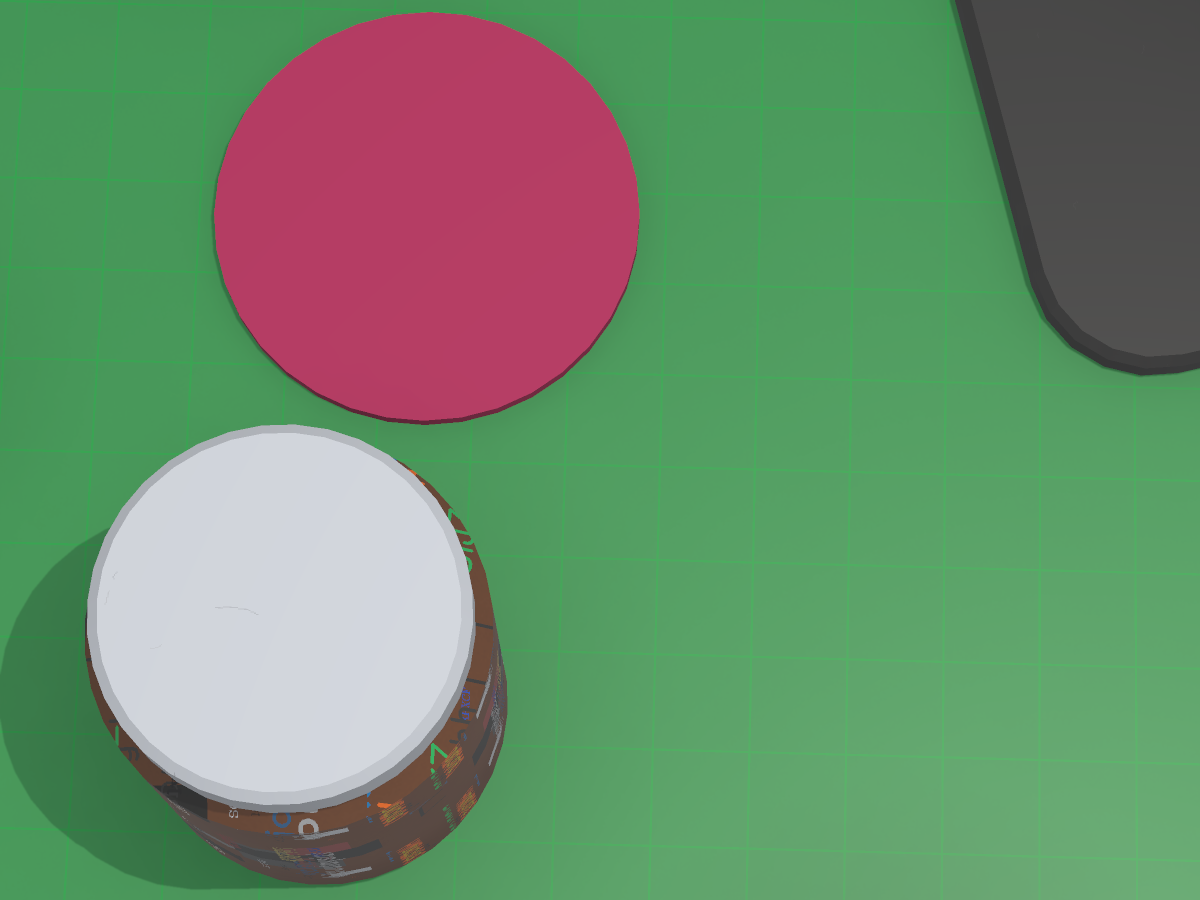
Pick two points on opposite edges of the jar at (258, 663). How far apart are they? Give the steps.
True size ≈ 7.4 cm
Edges: (94, 696), (493, 616)
Size in pixels = √((493 − 94)² + (696 − 616)²) = 407 px
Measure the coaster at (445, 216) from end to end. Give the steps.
True size ≈ 9.0 cm
Edges: (216, 236), (638, 200)
Size in pixels = √((638 − 216)² + (236 − 200)²) = 424 px
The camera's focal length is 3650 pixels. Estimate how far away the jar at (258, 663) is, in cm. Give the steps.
Depth = focal length × true size ÷ size in pixels = 3650 × 7.4 ÷ 407 = 66.4 cm
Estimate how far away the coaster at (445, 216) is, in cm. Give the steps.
Depth = focal length × true size ÷ size in pixels = 3650 × 9.0 ÷ 424 = 77.5 cm
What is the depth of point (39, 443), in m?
0.768
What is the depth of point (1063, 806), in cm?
74.9
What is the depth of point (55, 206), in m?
0.780
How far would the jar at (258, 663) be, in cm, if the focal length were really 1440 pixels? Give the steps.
Depth = focal length × true size ÷ size in pixels = 1440 × 7.4 ÷ 407 = 26.2 cm
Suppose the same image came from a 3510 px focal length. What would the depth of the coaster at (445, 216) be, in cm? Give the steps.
Depth = focal length × true size ÷ size in pixels = 3510 × 9.0 ÷ 424 = 74.5 cm
